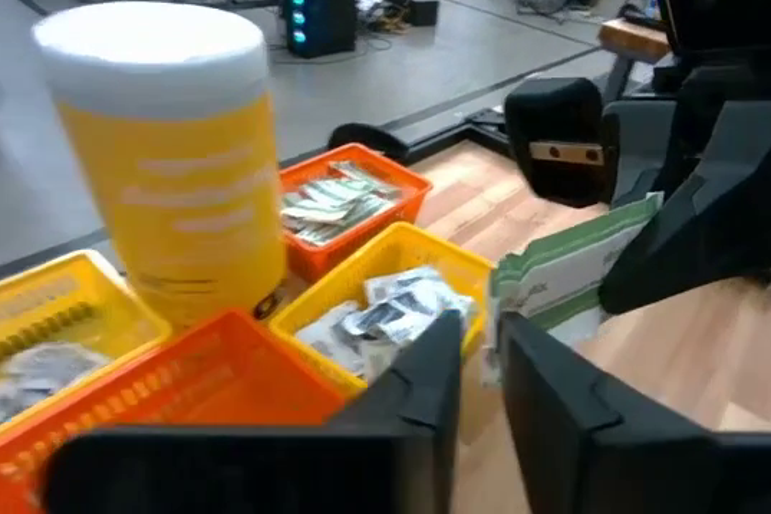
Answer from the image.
**Question:** If the hand keeps moving straight where it points, how far until the fingertips are level with the orange basket at pixel [313, 260], in inches? Roughly is fine. Tell me briefly.
**Answer:** Roughly 10 inches ahead of the tips.

**Question:** Compute the lateral displacement of the orange basket at pixel [313, 260] from the center of the fingertips. In inches, please. Roughly is fine. Tell me briefly.
**Answer:** Something like 4 inches left.

**Question:** Do you need to move left to be aligned with the yellow basket at pixel [405, 247]? (yes/no)
**Answer:** Yes.

**Question:** In the direction the gripper is pointing, how far off is the yellow basket at pixel [405, 247], in inches? Roughly is fine. Tell me briefly.
**Answer:** About 11 inches, forward only.

